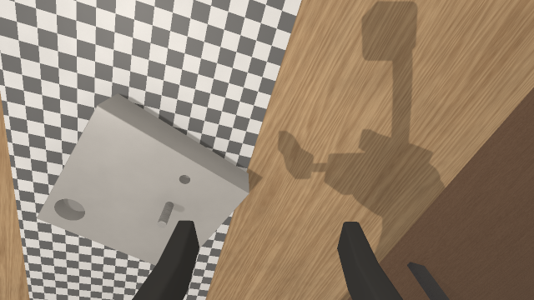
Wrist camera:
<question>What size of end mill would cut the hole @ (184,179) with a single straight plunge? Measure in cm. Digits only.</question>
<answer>1.1</answer>
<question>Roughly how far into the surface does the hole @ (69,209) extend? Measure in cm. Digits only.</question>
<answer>1.4</answer>
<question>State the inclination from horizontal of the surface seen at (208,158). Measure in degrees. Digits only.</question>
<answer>90</answer>
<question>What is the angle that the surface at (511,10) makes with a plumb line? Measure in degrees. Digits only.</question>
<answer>90</answer>
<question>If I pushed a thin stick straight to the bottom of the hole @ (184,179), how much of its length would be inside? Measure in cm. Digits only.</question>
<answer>1.1</answer>
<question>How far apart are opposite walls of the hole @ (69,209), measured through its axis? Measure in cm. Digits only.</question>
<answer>2.8</answer>
